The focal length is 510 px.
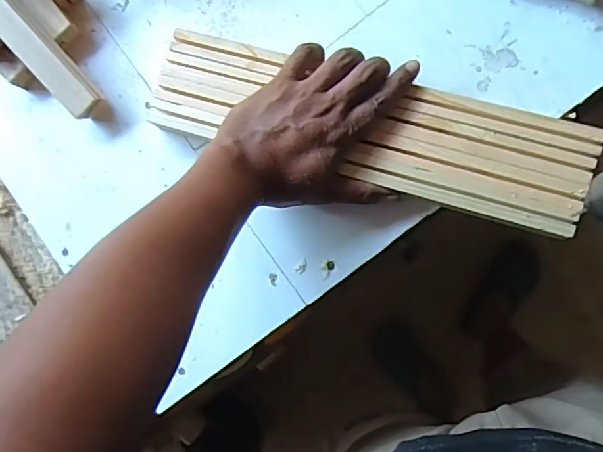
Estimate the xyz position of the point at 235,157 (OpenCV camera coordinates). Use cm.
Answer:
(-4.5, -4.7, 35.5)

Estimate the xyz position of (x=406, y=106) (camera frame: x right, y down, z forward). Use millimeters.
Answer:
(80, -91, 392)

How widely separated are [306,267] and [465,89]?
0.635 feet

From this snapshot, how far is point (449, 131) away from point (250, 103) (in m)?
0.152

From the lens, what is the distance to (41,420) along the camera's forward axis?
0.535 ft

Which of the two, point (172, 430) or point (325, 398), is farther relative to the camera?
point (325, 398)

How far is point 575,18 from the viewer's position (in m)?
0.406

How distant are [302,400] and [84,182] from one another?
90.5 centimetres

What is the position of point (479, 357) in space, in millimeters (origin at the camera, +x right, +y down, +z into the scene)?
(340, 251, 964)

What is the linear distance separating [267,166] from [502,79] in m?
0.205

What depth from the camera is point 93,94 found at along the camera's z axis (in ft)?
1.423

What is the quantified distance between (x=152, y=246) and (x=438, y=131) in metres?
0.240

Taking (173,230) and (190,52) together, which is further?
(190,52)

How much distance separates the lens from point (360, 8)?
1.415 feet

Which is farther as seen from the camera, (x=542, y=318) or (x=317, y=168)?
(x=542, y=318)

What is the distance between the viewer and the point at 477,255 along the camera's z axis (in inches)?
48.30

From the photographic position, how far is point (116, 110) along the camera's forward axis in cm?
45.1

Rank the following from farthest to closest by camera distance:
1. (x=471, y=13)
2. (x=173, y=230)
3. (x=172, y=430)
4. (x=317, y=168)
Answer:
1. (x=172, y=430)
2. (x=471, y=13)
3. (x=317, y=168)
4. (x=173, y=230)

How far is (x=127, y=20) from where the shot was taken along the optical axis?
455 mm

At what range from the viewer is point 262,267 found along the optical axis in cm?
42.6

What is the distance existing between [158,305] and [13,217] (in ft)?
1.022

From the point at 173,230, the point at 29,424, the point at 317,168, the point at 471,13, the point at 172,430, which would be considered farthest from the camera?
the point at 172,430

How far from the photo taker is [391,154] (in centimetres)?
39.2
